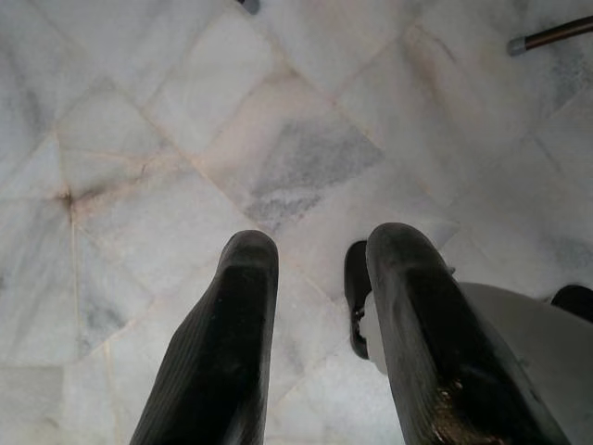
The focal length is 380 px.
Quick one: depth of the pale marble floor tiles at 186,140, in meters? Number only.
0.670
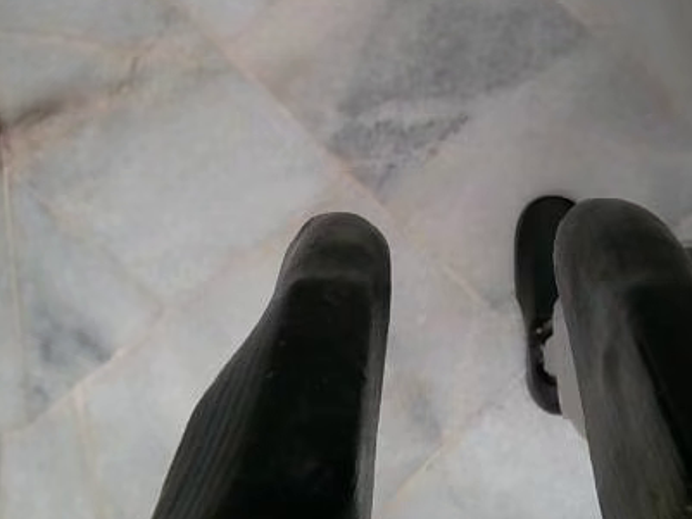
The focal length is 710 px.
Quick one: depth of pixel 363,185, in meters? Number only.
0.650
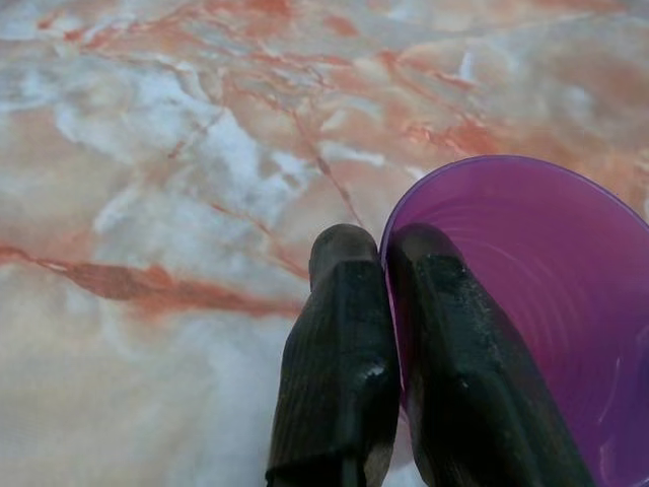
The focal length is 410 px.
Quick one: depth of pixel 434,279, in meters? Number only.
0.070
